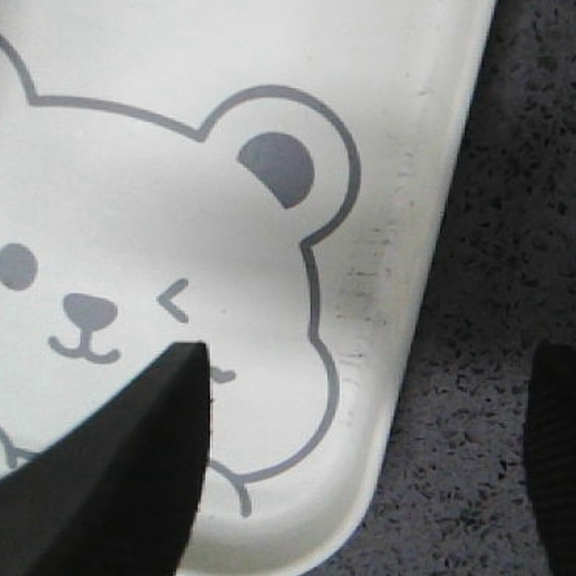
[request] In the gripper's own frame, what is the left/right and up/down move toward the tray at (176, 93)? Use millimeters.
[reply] The alignment correction needed for the tray at (176, 93) in gripper coordinates is 40 mm left and 37 mm up.
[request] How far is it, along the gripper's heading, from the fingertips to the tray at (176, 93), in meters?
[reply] In the gripper's forward direction, the gap from the tips to the tray at (176, 93) measures 0.055 m.
